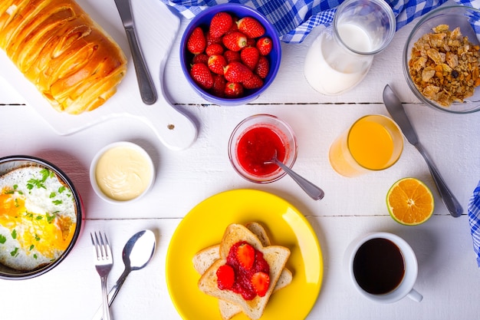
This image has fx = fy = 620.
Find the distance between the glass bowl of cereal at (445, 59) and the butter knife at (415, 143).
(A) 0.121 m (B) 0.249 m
(A)
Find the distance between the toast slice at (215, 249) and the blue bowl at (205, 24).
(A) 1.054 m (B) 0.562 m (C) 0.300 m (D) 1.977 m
(C)
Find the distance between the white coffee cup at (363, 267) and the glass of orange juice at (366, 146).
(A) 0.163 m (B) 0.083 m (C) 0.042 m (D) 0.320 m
(A)
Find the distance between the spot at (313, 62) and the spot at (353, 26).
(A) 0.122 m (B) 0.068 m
(B)
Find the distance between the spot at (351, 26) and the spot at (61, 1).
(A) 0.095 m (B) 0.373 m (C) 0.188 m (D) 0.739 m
(B)
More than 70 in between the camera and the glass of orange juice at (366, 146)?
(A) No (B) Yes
(A)
